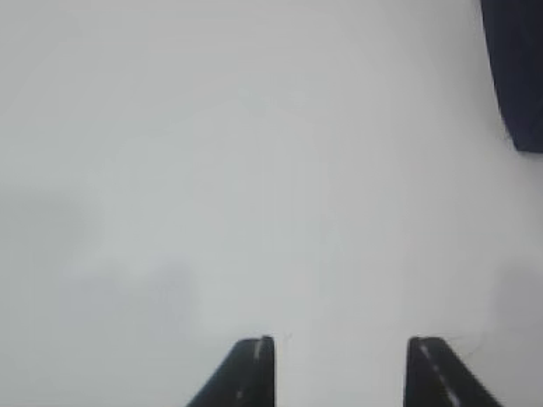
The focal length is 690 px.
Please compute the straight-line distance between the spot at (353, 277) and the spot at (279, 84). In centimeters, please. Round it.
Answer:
The distance separating the spot at (353, 277) and the spot at (279, 84) is roughly 15 cm.
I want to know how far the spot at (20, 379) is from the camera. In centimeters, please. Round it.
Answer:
The range from the camera to the spot at (20, 379) is 33 cm.
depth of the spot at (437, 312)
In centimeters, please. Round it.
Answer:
From the lens, the spot at (437, 312) is about 34 cm away.
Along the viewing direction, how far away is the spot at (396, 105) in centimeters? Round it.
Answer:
The photo places the spot at (396, 105) at a depth of 43 cm.
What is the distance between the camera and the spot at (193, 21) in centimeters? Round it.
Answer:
The photo places the spot at (193, 21) at a depth of 49 cm.
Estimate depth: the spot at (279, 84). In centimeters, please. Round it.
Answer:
From the lens, the spot at (279, 84) is about 45 cm away.
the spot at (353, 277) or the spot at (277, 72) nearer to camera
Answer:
Between the spot at (353, 277) and the spot at (277, 72), the one that comes first in depth is the spot at (353, 277).
